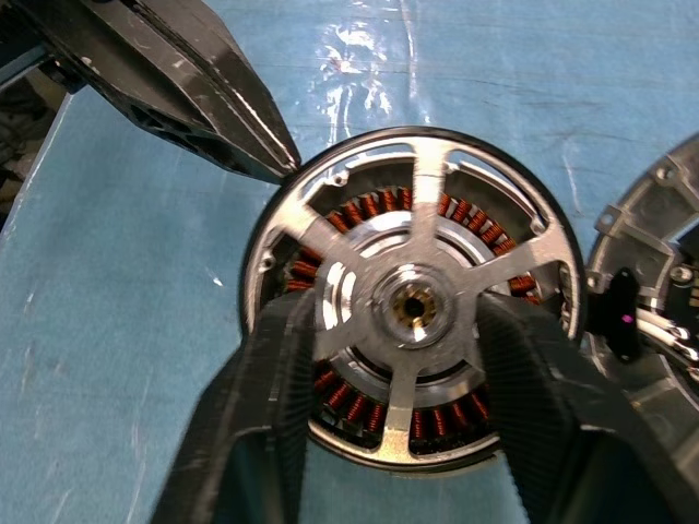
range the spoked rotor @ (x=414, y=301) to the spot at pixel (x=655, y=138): 17 centimetres
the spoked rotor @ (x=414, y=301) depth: 10 centimetres
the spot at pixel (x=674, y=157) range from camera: 10 centimetres
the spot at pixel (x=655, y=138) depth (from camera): 19 centimetres
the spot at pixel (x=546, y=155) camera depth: 19 centimetres
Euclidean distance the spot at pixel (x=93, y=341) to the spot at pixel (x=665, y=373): 17 centimetres
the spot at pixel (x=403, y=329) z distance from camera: 10 centimetres
